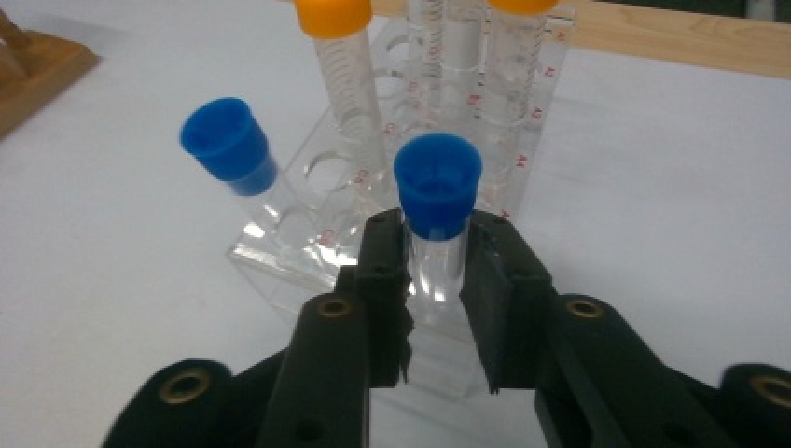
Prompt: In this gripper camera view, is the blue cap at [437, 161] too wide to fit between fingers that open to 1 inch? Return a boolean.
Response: False

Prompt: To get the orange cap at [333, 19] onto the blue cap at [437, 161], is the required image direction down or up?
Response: Down

